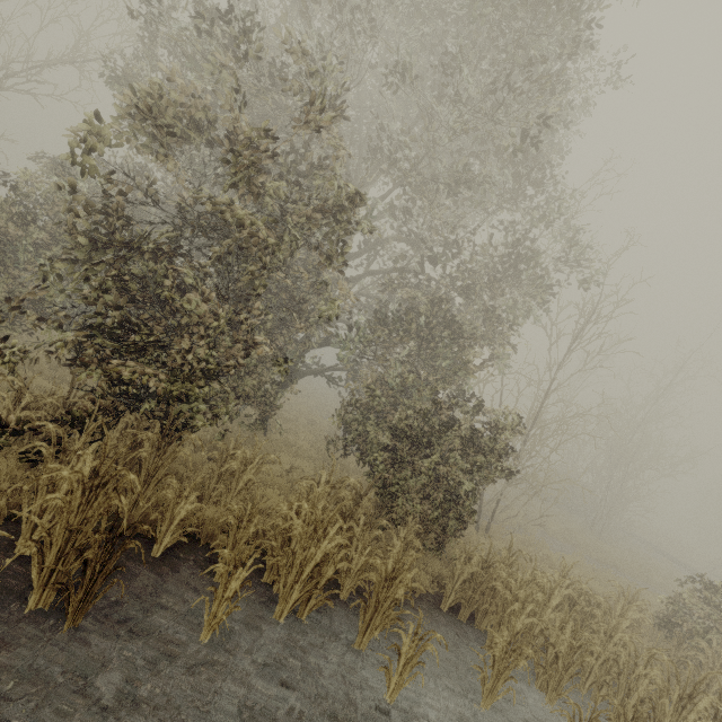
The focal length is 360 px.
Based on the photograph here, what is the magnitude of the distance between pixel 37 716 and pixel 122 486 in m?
1.99

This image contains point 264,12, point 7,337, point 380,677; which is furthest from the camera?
point 264,12

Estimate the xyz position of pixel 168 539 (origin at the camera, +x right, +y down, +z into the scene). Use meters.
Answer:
(-2.90, 2.69, 5.43)

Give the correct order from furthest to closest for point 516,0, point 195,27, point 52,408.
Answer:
point 516,0 > point 195,27 > point 52,408

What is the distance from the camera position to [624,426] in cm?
2584

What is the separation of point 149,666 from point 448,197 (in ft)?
40.0

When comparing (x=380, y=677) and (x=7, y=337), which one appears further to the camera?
(x=380, y=677)

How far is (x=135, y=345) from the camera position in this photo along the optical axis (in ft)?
16.5

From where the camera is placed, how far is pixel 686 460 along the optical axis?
23938 millimetres

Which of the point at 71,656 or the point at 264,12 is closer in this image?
the point at 71,656

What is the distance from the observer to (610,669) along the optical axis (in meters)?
6.71

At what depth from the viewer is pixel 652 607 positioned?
12.9 m

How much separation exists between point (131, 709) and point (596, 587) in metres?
13.7

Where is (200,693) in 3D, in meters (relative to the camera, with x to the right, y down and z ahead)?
(-1.72, 3.56, 3.87)

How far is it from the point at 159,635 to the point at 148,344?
12.9 ft

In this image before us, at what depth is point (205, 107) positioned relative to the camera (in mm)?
5637

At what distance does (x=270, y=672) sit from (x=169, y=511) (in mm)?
2554

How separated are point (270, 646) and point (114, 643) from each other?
186 cm

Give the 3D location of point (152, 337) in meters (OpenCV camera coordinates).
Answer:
(-3.14, -0.35, 5.44)

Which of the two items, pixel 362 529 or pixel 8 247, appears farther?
pixel 8 247

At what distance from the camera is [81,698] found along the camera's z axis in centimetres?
336

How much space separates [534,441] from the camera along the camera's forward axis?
1230cm

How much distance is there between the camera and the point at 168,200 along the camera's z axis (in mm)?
6191
